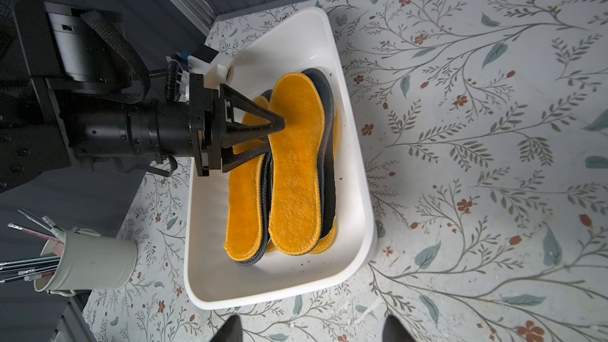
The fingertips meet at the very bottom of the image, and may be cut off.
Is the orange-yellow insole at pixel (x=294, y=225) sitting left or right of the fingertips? Left.
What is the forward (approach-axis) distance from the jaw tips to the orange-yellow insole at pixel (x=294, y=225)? 174 millimeters.
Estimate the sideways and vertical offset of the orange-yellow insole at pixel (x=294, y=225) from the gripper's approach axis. Left 25 millimeters, down 76 millimeters.
